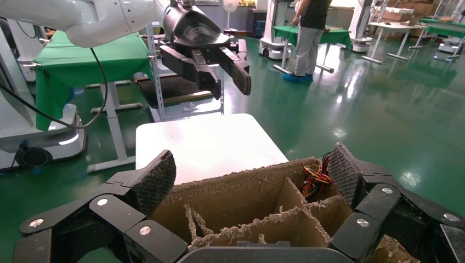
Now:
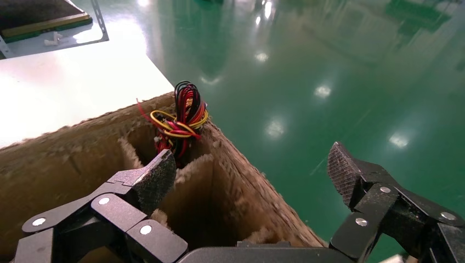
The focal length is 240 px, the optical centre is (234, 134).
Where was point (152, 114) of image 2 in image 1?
[305, 167]
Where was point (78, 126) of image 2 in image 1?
[268, 167]
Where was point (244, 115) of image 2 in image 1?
hidden
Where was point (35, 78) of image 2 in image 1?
[192, 135]
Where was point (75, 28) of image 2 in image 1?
[202, 100]
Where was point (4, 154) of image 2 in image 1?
[240, 175]
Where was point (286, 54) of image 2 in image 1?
[369, 134]
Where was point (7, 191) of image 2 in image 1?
[231, 194]
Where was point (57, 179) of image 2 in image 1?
[249, 194]
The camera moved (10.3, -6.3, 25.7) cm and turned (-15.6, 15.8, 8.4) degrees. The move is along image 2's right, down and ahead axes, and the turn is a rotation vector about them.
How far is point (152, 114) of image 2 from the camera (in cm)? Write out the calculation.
Match in image 1: (305, 167)
Lens distortion: small
Without the rotation = (305, 167) rotated by (15.6, -15.8, -8.4) degrees = (236, 95)
Disparity in x = 236 - 152 = 84 px
Pixels from centre = 236 - 234 = 2 px
Depth = (focal length · move right - pixels from centre · move ahead) / disparity = (240 · 10.3 - 2 · 25.7) / 84 = (2472 - 51.4) / 84 = 2420.6 / 84 = 28.8 cm
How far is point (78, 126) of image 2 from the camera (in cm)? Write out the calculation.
Match in image 1: (268, 167)
Lens distortion: small
Without the rotation = (268, 167) rotated by (15.6, -15.8, -8.4) degrees = (201, 101)
Disparity in x = 201 - 78 = 123 px
Pixels from centre = 201 - 234 = -33 px
Depth = (focal length · move right - pixels from centre · move ahead) / disparity = (240 · 10.3 - (-33) · 25.7) / 123 = (2472 - (-848.1)) / 123 = 3320.1 / 123 = 27.0 cm
